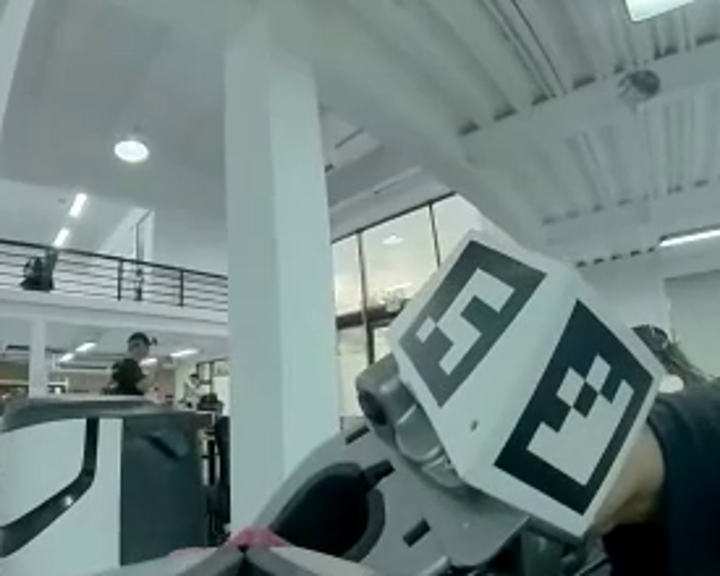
Q: The surface at (375, 51) and the surface at (192, 545): which of them is farther from the lens?
A: the surface at (375, 51)
Q: What distance separates the surface at (14, 496) from the camera? Roughly is fine.
A: 29 in
Q: Work out which of the surface at (299, 446) and the surface at (456, 278) is closer to the camera.
A: the surface at (456, 278)
Q: Tell me how far into the scene the surface at (585, 388) sits, measured from the camera. Roughly is fine.
A: 5 in
Q: depth from camera for the surface at (166, 428)
Roughly is fine.
A: 44 in
Q: From the surface at (299, 446), how far is the surface at (456, 278)? Roughly is fine.
A: 36 in
Q: Calculate the distance from the surface at (166, 428) to the surface at (585, 388). Roughly is fine.
A: 50 in
